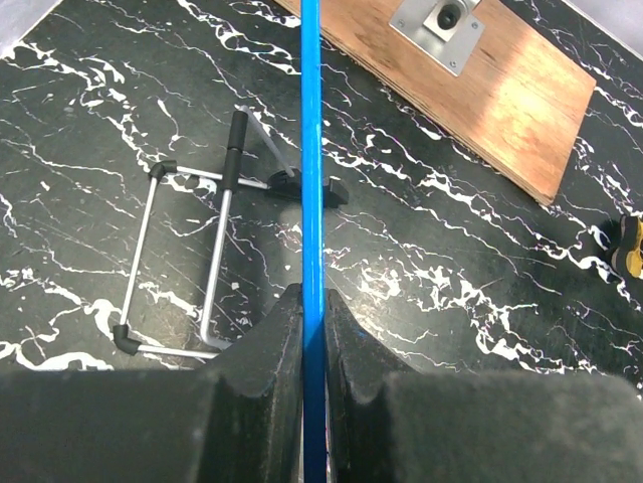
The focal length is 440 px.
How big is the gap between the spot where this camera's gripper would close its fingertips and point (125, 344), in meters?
0.229

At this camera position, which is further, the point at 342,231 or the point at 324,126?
the point at 324,126

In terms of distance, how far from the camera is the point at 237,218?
14.94 inches

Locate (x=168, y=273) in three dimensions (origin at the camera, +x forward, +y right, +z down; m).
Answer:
(0.347, -0.123, 0.025)

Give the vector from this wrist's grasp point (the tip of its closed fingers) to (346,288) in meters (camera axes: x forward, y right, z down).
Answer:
(0.245, 0.025, 0.023)

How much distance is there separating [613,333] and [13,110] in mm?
628

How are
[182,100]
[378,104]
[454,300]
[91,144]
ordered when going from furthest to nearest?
[378,104], [454,300], [182,100], [91,144]

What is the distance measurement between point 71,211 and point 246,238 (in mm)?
138

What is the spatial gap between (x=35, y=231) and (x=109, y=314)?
83 millimetres

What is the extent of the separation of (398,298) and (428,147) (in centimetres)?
17.3

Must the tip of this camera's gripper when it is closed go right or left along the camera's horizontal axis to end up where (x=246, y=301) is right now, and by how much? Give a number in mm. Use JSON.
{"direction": "left", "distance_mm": 59}

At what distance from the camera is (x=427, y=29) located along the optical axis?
1.637 ft

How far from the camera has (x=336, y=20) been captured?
465mm

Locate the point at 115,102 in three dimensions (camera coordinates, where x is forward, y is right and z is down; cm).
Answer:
(37.3, -17.8, -12.0)

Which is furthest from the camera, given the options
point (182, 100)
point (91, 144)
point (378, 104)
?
point (378, 104)

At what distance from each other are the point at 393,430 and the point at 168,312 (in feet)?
1.100

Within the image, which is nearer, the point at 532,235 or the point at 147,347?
the point at 147,347

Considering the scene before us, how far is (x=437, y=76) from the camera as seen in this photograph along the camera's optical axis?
0.488 m

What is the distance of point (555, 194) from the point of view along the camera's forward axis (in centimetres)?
49.7

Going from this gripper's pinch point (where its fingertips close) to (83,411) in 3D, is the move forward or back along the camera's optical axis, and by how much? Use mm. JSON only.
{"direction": "back", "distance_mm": 118}

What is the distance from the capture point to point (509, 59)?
53.7cm

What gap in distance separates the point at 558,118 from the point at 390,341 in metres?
0.364

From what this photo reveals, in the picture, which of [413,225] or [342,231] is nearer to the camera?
[342,231]

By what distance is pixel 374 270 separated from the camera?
0.409 meters

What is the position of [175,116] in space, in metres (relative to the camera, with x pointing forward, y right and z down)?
(0.387, -0.130, -0.112)

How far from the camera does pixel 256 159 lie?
0.400m

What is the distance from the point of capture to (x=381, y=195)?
0.435m
